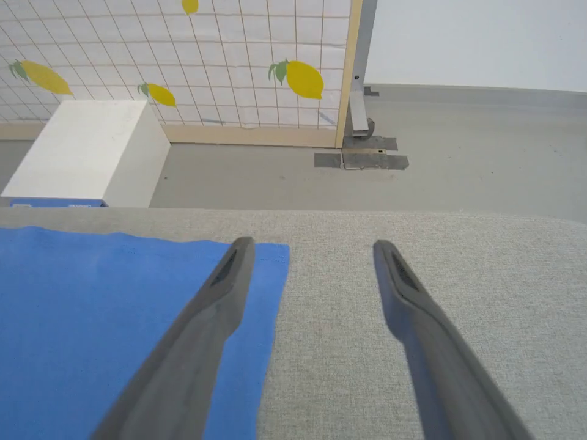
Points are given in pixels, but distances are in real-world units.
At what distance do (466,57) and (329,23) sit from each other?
1.531ft

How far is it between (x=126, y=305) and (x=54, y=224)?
5.44 inches

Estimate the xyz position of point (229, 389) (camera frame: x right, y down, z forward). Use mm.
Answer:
(-45, 119, 213)

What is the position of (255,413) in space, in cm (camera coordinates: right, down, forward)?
(-2.6, 13.1, 20.4)

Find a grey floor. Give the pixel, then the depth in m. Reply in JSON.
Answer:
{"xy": [523, 141], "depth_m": 0.820}

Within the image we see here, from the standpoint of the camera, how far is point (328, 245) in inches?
11.04

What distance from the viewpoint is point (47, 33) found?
1.950 ft

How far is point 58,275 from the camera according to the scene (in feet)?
0.86

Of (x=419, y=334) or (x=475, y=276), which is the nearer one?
(x=419, y=334)

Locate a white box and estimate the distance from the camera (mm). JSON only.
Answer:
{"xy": [89, 146], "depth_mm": 656}

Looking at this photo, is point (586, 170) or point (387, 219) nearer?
point (387, 219)

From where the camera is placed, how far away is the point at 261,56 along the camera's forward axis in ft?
2.03

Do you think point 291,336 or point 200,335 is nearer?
point 200,335

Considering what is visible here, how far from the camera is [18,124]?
81.4 centimetres

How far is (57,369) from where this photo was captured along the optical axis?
22.0 cm

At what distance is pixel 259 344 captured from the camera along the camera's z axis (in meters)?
0.23

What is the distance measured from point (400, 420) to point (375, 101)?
2.936 feet

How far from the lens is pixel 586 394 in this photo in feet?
0.69

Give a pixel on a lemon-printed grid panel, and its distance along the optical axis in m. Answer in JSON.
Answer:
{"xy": [156, 49], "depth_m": 0.617}

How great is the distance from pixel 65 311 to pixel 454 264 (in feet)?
1.09
